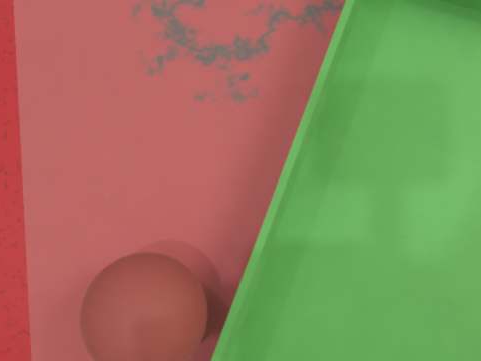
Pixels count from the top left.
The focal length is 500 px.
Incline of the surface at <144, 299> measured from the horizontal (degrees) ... 25
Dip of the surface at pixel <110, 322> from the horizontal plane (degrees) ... 9
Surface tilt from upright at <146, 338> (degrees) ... 66
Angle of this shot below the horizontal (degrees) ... 76
